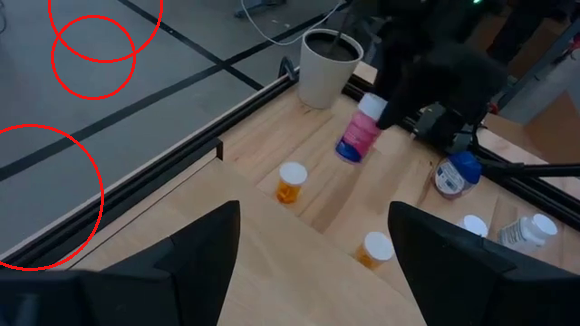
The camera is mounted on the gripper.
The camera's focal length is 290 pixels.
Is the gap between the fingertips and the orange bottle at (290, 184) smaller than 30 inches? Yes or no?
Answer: Yes
